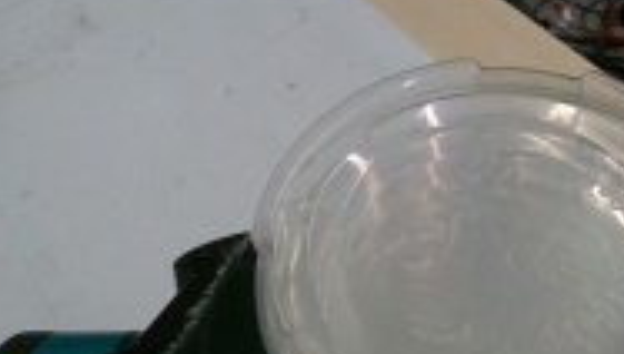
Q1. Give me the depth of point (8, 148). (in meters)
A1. I'd estimate 0.374 meters.

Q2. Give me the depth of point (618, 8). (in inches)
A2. Depth: 52.0 inches.

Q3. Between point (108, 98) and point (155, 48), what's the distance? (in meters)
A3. I get 0.040 meters.

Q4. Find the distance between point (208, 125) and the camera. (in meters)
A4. About 0.360 meters.

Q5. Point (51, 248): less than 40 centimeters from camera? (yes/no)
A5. Yes.

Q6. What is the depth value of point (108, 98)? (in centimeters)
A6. The camera is 38.5 centimeters from point (108, 98).

